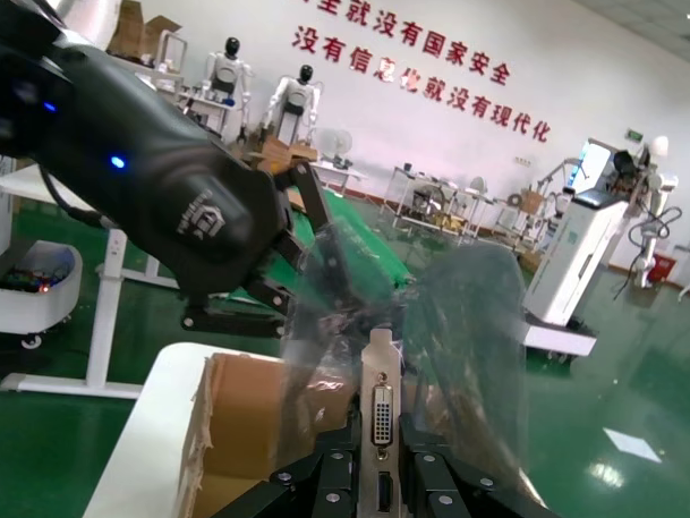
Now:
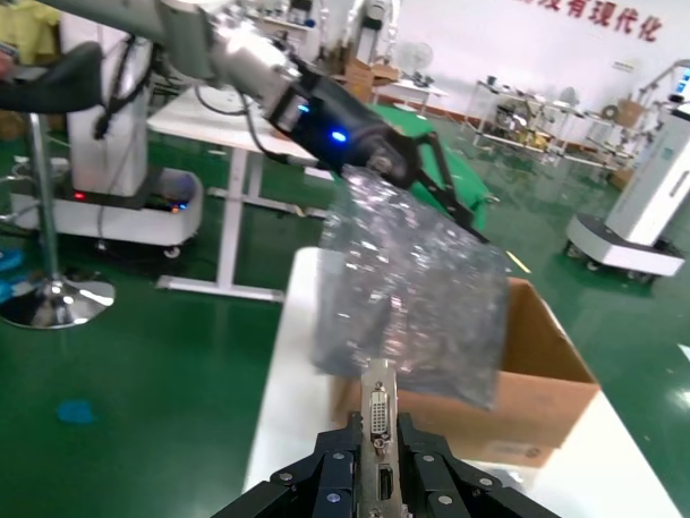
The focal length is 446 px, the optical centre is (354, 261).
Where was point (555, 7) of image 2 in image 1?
[461, 107]
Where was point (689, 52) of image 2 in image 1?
[575, 152]
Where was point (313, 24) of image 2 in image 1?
[232, 103]
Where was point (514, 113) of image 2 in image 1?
[430, 198]
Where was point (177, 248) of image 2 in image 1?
[38, 337]
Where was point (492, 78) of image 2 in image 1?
[408, 165]
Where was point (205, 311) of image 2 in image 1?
[64, 419]
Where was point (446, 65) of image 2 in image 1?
[366, 152]
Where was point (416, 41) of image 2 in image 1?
[336, 128]
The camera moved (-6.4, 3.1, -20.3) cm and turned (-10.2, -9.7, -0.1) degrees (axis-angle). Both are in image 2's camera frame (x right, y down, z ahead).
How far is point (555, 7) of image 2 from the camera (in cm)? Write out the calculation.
Match in image 1: (461, 107)
Lens distortion: small
With the camera's turn undone = (461, 107) rotated by (10.2, 9.7, 0.1) degrees = (559, -2)
Parallax in y = -2 - 7 = -9 px, too small to triangulate
Depth by eye ≈ 608.7 cm
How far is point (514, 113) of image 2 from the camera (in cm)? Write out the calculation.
Match in image 1: (430, 198)
Lens distortion: small
With the camera's turn undone = (430, 198) rotated by (10.2, 9.7, 0.1) degrees = (516, 109)
Parallax in y = 109 - 113 = -4 px, too small to triangulate
Depth by eye ≈ 601.2 cm
